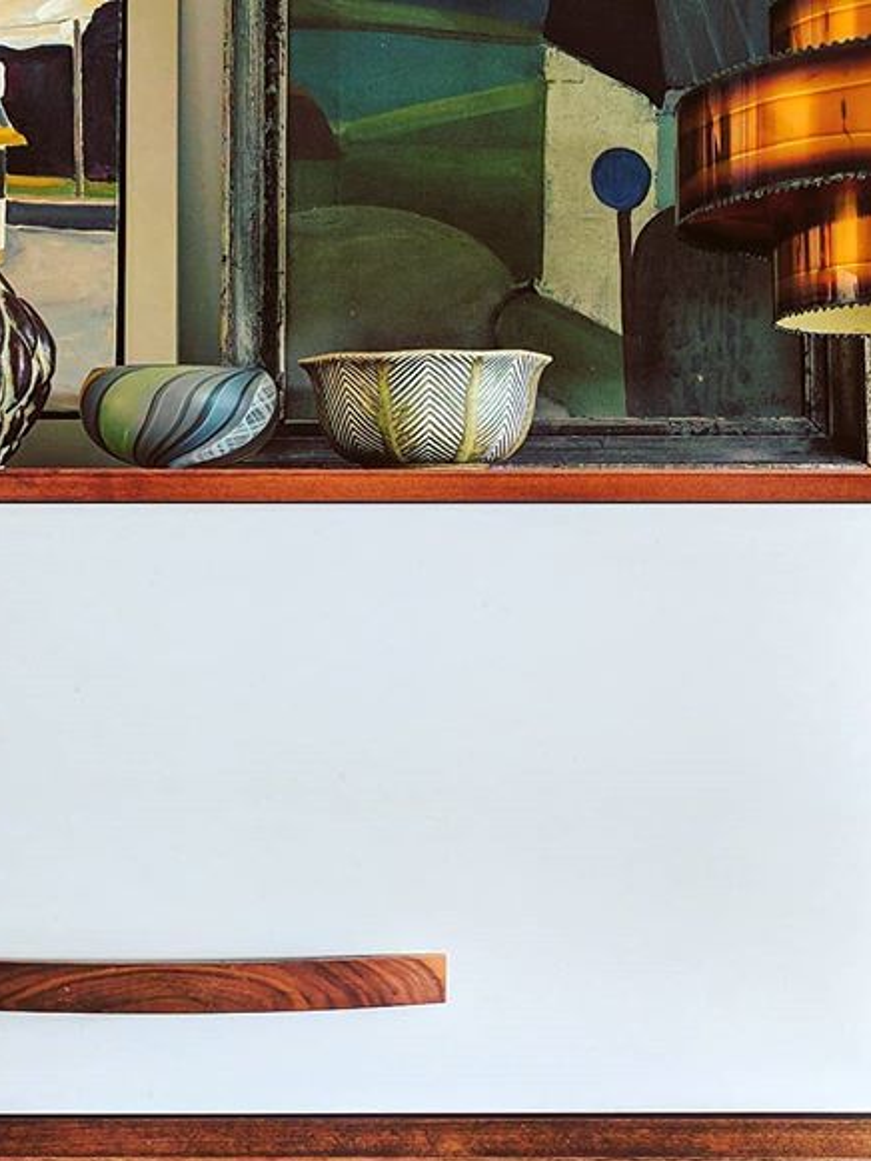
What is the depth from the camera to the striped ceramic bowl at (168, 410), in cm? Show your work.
Edge pixels: (80, 416), (278, 416)
Actual span across the line of sight: about 11.5 cm
Apparent span = 278 - 80 = 198 px
Focal length: about 1240 px
Depth = focal length * actual span / apparent span = 1240 * 11.5 / 198 = 72.0 cm
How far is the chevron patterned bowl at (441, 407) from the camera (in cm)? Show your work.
Edge pixels: (300, 363), (550, 363)
Actual span across the line of sight: about 14.3 cm
Apparent span = 550 - 300 = 250 px
Depth = focal length * actual span / apparent span = 1240 * 14.3 / 250 = 70.9 cm
